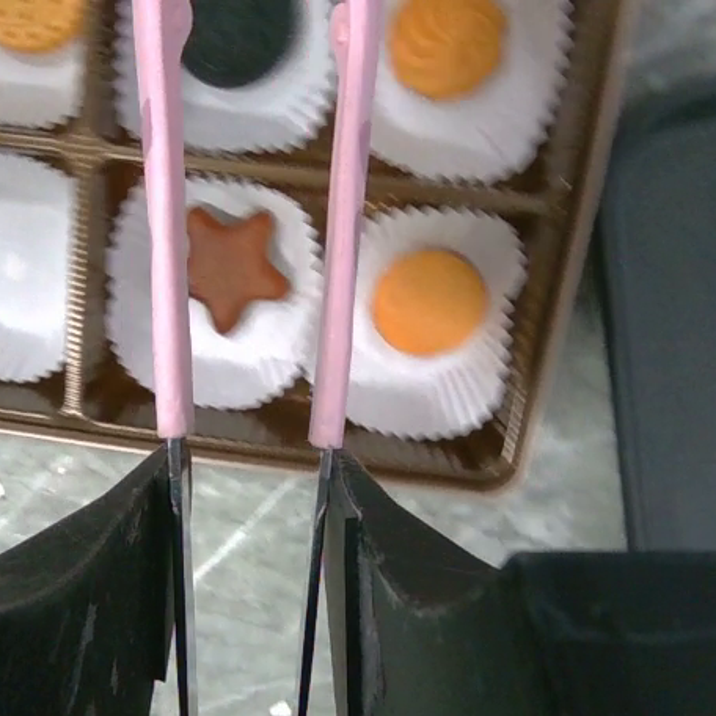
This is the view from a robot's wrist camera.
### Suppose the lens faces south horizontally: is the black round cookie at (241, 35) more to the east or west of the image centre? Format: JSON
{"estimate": "east"}

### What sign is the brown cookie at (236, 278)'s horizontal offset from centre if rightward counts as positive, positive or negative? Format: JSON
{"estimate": "negative"}

